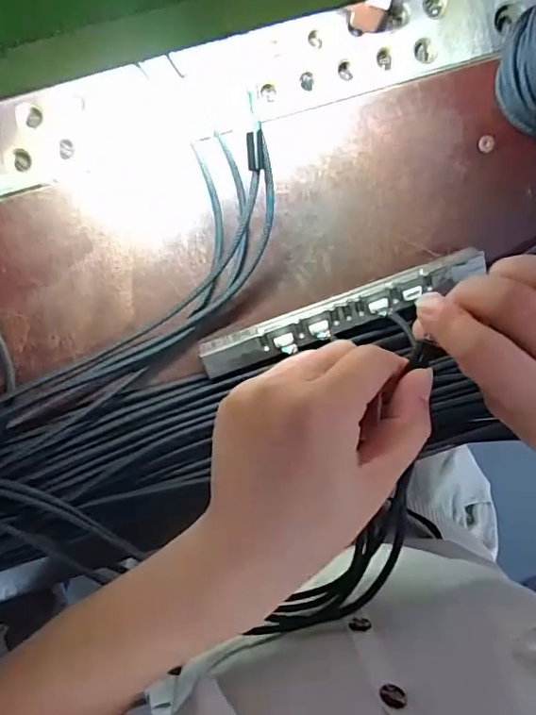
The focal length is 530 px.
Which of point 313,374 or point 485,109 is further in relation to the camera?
point 485,109

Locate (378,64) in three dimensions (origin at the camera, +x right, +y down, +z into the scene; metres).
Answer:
(0.067, -0.176, 0.317)

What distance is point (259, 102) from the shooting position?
312 millimetres

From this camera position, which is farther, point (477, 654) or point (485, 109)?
point (485, 109)

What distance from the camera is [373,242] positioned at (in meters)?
0.328

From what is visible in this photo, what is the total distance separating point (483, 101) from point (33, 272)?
290 mm

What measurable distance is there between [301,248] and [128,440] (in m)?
0.157

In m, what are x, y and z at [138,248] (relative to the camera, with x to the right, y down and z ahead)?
(-0.077, -0.064, 0.312)

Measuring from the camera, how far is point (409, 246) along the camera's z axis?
1.081 feet

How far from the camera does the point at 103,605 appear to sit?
0.263 m

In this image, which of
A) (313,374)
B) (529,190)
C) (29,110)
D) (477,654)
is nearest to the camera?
(313,374)

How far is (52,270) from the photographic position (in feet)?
1.014

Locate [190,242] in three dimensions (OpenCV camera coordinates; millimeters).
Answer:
(-46, -68, 315)

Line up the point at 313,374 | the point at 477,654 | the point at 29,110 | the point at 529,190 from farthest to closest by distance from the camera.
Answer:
the point at 529,190 > the point at 29,110 > the point at 477,654 > the point at 313,374

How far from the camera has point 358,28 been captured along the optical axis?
313mm

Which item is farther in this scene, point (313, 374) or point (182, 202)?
point (182, 202)

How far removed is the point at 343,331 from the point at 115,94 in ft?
0.622

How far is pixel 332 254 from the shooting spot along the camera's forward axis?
12.83 inches

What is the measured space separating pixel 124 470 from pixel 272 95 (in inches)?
9.41

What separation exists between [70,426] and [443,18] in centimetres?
33.2

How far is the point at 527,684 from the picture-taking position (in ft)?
0.726

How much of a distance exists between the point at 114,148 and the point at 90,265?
69 millimetres

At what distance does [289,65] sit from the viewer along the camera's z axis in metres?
0.311
